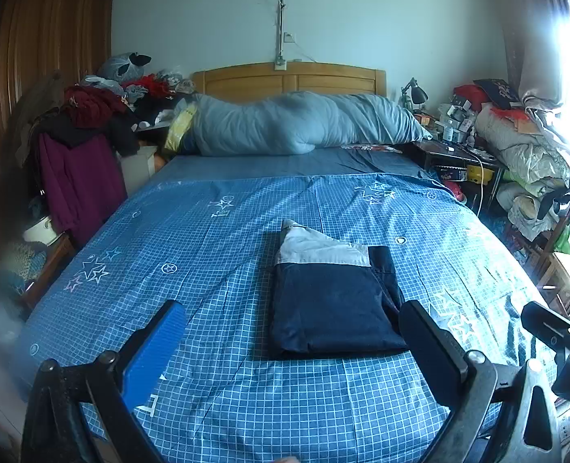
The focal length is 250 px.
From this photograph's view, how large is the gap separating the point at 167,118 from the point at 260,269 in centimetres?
144.2

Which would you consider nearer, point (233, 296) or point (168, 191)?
point (233, 296)

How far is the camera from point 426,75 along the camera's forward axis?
5.403 feet

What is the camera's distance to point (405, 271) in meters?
0.545

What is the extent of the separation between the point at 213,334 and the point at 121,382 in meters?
0.407

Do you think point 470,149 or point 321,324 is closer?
point 321,324

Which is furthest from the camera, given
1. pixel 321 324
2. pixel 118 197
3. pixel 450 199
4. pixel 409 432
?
pixel 118 197

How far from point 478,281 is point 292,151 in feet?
4.030

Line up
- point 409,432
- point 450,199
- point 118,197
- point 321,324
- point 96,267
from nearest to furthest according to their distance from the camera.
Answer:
point 409,432 → point 321,324 → point 96,267 → point 450,199 → point 118,197

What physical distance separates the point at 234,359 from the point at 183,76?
213.8 centimetres

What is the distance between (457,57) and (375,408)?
263.4cm

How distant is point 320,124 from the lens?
1.474m

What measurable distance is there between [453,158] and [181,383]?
1.731 metres

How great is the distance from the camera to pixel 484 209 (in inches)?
55.75

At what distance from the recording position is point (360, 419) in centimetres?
27.4

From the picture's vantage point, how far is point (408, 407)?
277 millimetres

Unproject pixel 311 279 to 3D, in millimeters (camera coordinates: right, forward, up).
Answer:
(52, 486, -93)

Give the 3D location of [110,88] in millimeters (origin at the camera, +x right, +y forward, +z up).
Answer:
(-1243, 1250, 1031)

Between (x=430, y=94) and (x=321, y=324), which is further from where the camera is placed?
(x=430, y=94)

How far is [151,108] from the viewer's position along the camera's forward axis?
4.829 feet

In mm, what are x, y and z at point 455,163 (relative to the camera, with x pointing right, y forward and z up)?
(1125, 1352, 460)

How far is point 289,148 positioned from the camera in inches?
57.14

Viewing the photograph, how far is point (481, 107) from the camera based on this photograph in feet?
4.457
